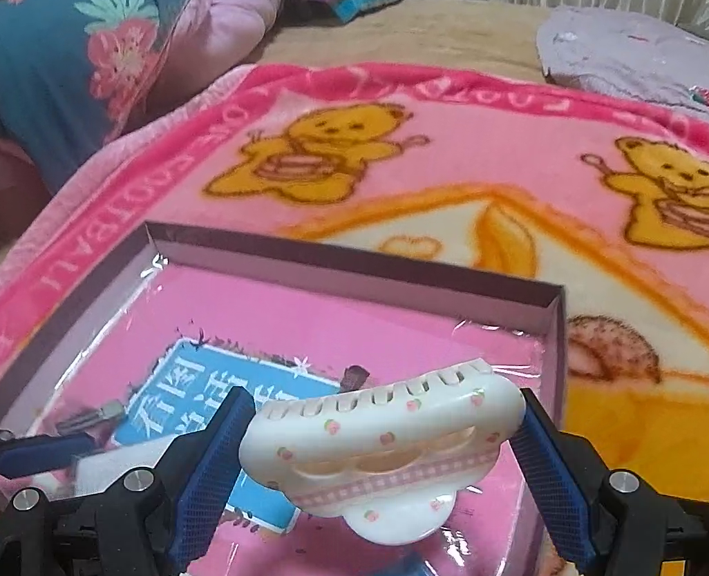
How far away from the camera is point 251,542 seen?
0.16 metres

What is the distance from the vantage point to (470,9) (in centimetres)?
103.9

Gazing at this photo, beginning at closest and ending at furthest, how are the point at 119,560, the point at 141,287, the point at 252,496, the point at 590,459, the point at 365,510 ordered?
the point at 119,560 → the point at 590,459 → the point at 365,510 → the point at 252,496 → the point at 141,287

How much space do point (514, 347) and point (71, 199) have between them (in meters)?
0.49

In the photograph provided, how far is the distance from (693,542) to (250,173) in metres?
0.42

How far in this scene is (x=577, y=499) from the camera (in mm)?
67

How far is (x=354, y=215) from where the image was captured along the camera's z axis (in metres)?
0.33

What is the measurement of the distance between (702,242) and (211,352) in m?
0.38

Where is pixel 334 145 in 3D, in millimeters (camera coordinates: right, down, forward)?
(-22, -148, 423)

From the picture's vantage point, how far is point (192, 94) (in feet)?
2.19

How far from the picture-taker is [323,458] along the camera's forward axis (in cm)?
9.8

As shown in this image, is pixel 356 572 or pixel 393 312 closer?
pixel 356 572

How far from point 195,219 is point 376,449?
32.1cm

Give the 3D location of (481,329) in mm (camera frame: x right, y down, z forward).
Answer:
(73, 24, 235)

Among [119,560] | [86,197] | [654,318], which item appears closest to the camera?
[119,560]

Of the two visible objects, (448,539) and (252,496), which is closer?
(448,539)

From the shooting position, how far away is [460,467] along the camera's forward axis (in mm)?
109

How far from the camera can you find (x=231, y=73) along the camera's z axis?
1.904ft

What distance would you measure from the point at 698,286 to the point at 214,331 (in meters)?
0.34

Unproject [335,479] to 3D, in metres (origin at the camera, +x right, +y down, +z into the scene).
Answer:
(-0.006, 0.051, 0.105)

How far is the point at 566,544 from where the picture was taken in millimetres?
66

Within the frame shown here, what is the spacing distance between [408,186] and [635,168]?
231 millimetres

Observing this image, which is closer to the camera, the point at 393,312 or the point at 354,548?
the point at 354,548
